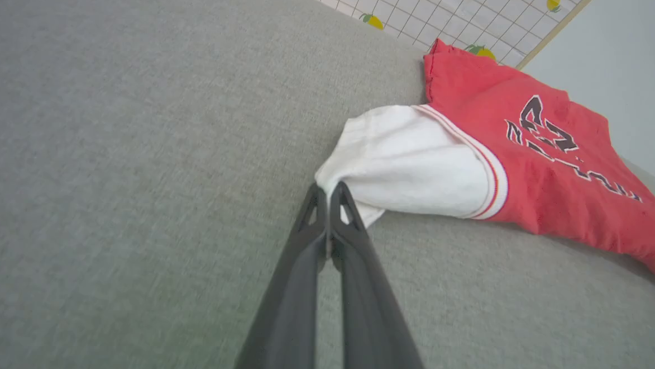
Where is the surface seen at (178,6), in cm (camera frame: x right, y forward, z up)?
(-11.9, 20.3, 14.3)

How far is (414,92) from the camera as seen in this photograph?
24.2cm

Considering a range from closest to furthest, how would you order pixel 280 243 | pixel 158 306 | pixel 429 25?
1. pixel 158 306
2. pixel 280 243
3. pixel 429 25

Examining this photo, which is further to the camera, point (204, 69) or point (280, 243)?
point (204, 69)

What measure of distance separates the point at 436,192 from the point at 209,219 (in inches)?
4.56

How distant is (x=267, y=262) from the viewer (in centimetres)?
12.7

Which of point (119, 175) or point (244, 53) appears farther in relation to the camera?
point (244, 53)

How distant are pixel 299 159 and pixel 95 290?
0.11 metres

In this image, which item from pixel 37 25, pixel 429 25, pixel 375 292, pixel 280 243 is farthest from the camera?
pixel 429 25

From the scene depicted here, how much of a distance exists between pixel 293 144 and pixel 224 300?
9.1 centimetres

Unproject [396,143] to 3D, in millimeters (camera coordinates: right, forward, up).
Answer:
(38, 150, 23)

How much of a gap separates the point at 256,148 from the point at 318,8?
0.21 metres

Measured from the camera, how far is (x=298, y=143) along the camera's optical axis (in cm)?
16.6

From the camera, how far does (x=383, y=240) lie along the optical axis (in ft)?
0.50

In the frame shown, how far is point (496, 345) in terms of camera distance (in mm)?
146

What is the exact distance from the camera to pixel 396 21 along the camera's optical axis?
0.73 metres

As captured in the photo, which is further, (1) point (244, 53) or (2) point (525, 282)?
(1) point (244, 53)

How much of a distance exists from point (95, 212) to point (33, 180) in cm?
3.3

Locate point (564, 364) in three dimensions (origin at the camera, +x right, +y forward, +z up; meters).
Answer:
(0.135, 0.155, -0.102)

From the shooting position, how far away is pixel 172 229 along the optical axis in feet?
0.40

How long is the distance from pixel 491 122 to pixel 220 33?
234 mm

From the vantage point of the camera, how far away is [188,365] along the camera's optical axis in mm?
102

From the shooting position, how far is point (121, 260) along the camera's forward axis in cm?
11.0
